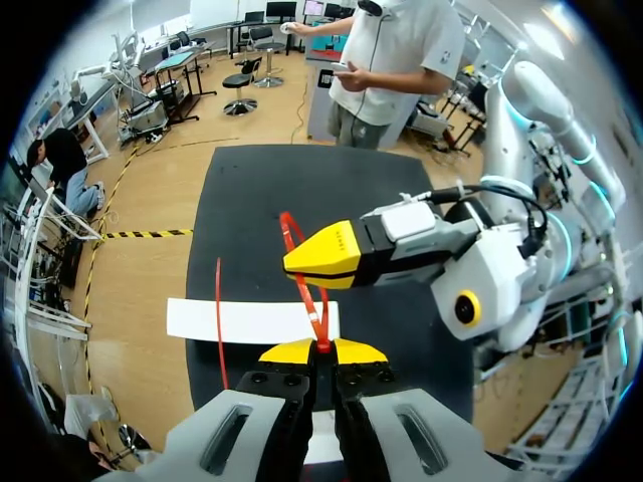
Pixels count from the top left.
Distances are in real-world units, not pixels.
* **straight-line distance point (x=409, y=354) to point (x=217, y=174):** 65.4 cm
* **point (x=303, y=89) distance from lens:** 208.2 cm
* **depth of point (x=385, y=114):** 66.5 cm
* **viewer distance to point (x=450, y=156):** 206.1 cm
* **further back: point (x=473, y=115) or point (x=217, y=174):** Point (x=473, y=115)
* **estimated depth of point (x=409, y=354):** 40.6 cm
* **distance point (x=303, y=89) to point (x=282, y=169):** 233.5 cm
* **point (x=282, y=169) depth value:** 53.4 cm
